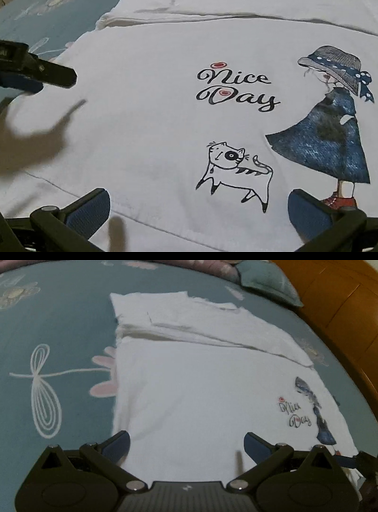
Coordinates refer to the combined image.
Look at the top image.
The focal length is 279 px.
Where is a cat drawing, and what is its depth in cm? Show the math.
Location: (235, 170)
Edge pixels: (207, 164), (269, 186)
Size in the image = sqrt((269 - 207)^2 + (186 - 164)^2) = 66 px
Real size: about 4.1 cm
Distance from the camera = focal length * real size / size in the image = 279 * 4.1 / 66 = 17.3 cm
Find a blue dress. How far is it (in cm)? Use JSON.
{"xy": [329, 133], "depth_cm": 17.9}
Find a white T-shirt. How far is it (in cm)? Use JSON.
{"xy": [142, 140], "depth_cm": 20.2}
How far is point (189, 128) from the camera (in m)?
0.203
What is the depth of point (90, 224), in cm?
11.0
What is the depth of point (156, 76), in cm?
26.0
